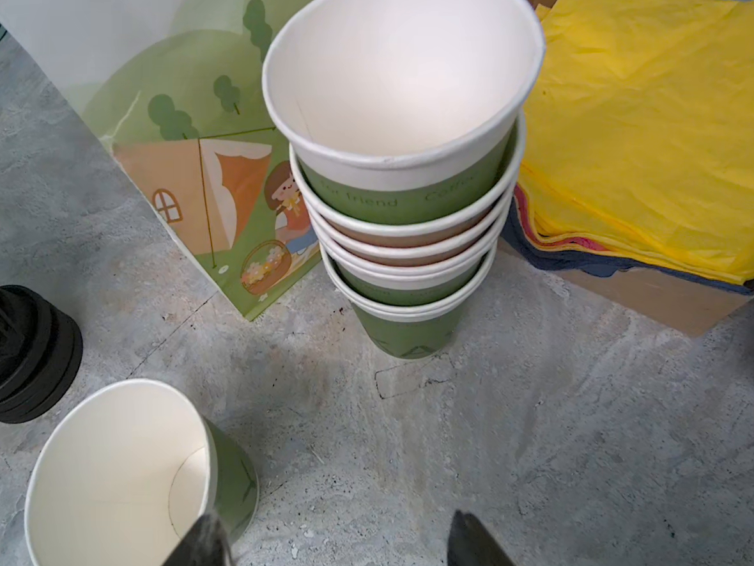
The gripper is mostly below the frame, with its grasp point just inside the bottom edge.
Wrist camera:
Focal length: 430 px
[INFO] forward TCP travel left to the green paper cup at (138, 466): 12.8 cm.
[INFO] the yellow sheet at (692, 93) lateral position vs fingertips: 25.5 cm right.
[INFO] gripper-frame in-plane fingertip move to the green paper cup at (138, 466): 11.7 cm left, 11.9 cm down.
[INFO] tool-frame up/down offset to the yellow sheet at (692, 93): 7.0 cm up.
